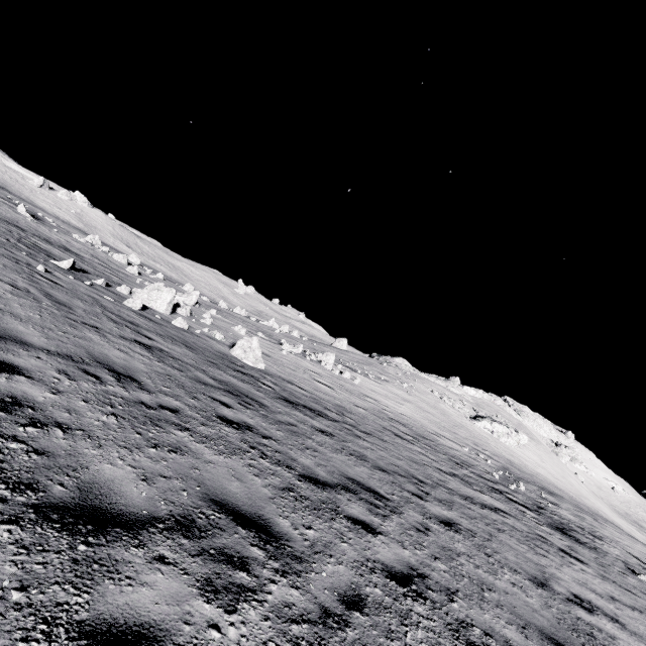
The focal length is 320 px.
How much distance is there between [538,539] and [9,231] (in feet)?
84.8

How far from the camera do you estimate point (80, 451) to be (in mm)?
3510

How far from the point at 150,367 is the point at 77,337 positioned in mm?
1551

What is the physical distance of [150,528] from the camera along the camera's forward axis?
9.89ft

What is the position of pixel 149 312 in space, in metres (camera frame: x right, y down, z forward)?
(-7.91, -0.48, 14.75)

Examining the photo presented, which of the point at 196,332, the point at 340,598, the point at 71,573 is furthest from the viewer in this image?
the point at 196,332

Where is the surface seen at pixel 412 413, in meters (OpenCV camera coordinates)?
(8.05, 8.15, 29.12)

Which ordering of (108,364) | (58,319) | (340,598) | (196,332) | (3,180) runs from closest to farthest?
(340,598)
(108,364)
(58,319)
(196,332)
(3,180)

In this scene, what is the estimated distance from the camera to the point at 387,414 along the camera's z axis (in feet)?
73.0

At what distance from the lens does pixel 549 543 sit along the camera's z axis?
1151 centimetres

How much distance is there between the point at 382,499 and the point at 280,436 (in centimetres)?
266

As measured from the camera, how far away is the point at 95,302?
35.7 ft

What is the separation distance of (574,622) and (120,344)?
36.9 feet

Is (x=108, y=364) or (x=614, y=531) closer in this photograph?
(x=108, y=364)

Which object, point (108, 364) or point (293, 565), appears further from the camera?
point (108, 364)

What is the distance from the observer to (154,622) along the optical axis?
225 cm

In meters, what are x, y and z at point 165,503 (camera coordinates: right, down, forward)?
(-1.68, 1.92, 3.44)

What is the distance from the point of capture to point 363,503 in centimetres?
638

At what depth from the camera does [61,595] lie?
2.11m

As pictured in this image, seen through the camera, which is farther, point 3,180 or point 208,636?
point 3,180

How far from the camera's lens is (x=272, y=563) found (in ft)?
11.2

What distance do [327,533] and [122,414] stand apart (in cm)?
344

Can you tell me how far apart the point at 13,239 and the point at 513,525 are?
22961 mm
